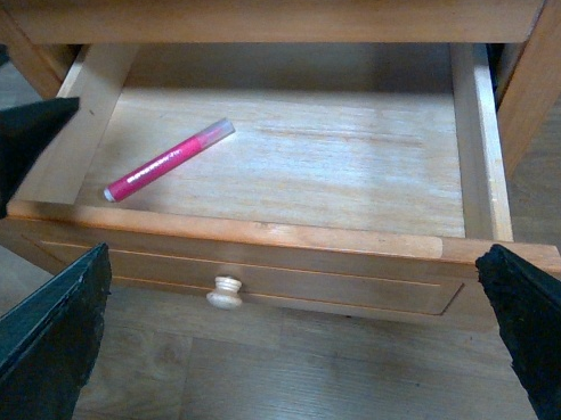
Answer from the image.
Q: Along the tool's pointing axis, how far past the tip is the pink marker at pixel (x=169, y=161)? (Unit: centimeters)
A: 27.6 cm from the fingertips.
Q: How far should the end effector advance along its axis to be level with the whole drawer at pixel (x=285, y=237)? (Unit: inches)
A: Close to 4.6 in.
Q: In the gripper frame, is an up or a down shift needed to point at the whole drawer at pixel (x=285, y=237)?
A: It's down.
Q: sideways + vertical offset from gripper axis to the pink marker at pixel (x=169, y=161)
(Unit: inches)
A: It's 3.3 in left and 5.6 in down.
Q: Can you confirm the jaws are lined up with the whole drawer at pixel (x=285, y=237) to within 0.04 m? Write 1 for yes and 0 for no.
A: 0
